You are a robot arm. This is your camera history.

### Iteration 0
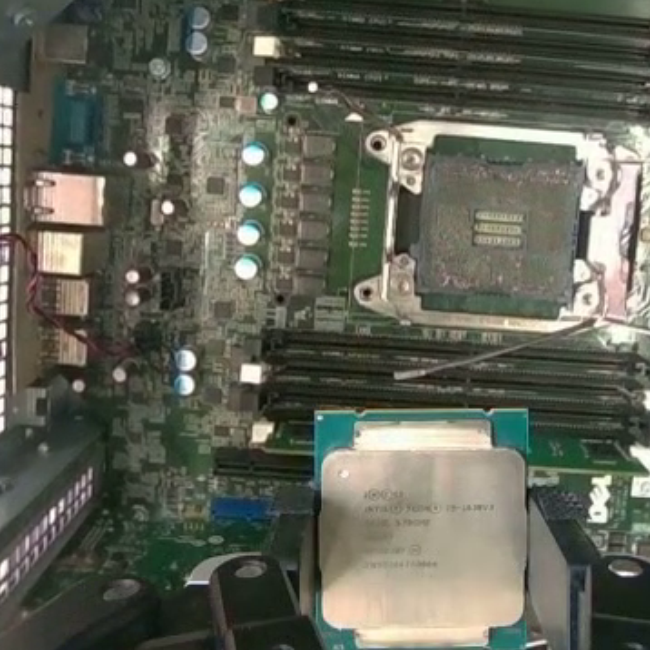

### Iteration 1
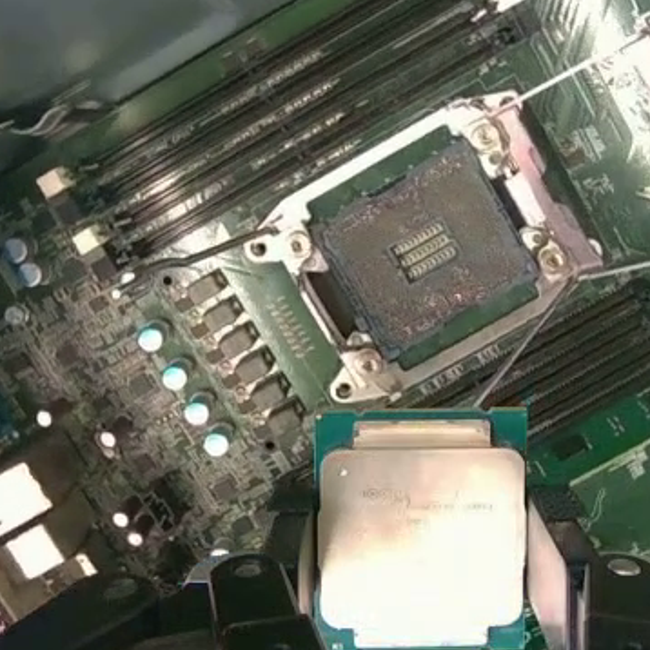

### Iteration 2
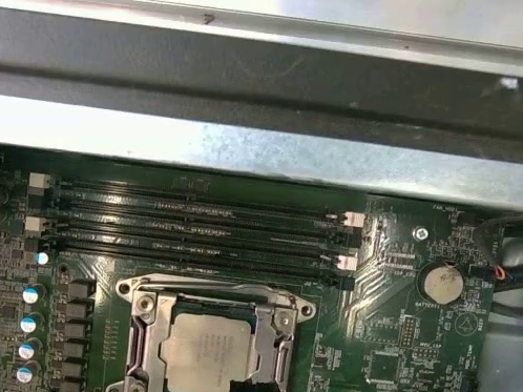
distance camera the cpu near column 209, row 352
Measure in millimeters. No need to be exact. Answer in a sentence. In camera coordinates, the cpu near column 209, row 352 has a depth of 211 millimetres.
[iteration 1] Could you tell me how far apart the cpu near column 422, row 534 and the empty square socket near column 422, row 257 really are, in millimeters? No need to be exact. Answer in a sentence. Measured point to point, the cpu near column 422, row 534 and the empty square socket near column 422, row 257 are 111 millimetres apart.
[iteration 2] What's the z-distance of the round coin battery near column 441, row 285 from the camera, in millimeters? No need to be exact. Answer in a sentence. Measured from the camera, the round coin battery near column 441, row 285 is 210 millimetres away.
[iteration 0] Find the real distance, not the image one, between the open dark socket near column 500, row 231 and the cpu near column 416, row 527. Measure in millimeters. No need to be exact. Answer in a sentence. The vector from the open dark socket near column 500, row 231 to the cpu near column 416, row 527 has a length of 143 millimetres.
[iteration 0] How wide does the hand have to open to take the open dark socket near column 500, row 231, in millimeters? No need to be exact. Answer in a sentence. The open dark socket near column 500, row 231 is approximately 92 millimetres in width.
